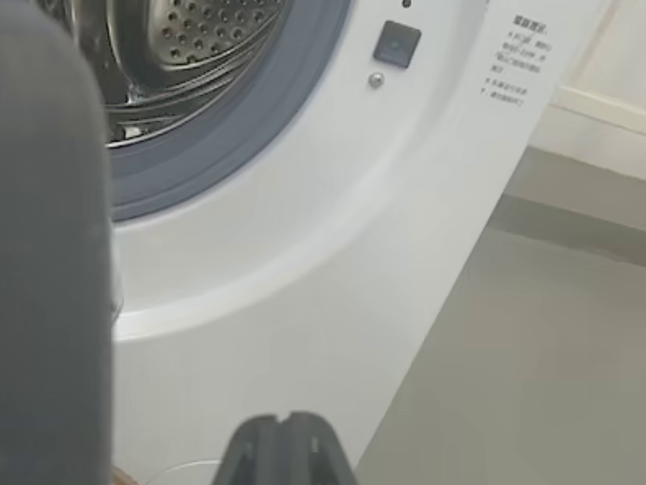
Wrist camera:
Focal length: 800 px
Please tell me the depth of the spot at column 283, row 240 as seen from the camera. Give it in mm. Digits only.
=> 491
How far back from the lens is the spot at column 499, row 389? Give it in mm. Digits only.
=> 999
If you measured straight from the spot at column 283, row 240 to the spot at column 361, row 368 with a ruler, what would you get? Give it in mm. Digits only.
=> 113
Camera distance of the spot at column 289, row 250? Give it in mm. Digits only.
=> 492
ok so the spot at column 420, row 363 and the spot at column 361, row 368, which one is further away from the camera in this shot
=> spot at column 420, row 363
Estimate the camera's range to the spot at column 336, row 280. Give it in mm. Digits only.
=> 499
Estimate the camera's range to the spot at column 387, row 396. Give it in mm. Digits only.
=> 563
